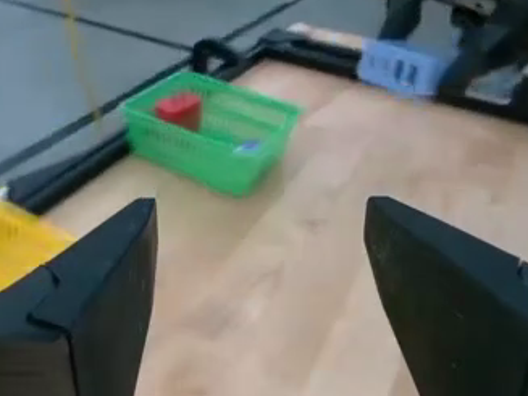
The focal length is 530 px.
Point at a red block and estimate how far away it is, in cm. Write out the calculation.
Position in the image: (180, 109)
Endpoints: (155, 111), (201, 111)
Span in the image = 201 - 155 = 46 px
Actual span ~ 4.7 cm
Distance from the camera = focal length * actual span / span in the image = 530 * 4.7 / 46 = 54.2 cm
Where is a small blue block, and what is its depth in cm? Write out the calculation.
Position in the image: (398, 68)
Endpoints: (362, 53), (438, 83)
Span in the image = sqrt((438 - 362)**2 + (83 - 53)**2) = 82 px
Actual span ~ 5.3 cm
Distance from the camera = focal length * actual span / span in the image = 530 * 5.3 / 82 = 34.3 cm
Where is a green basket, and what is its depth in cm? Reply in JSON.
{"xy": [247, 117], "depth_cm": 55.9}
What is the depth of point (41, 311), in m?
0.06
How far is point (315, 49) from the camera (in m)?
0.79
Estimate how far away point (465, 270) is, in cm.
7.2
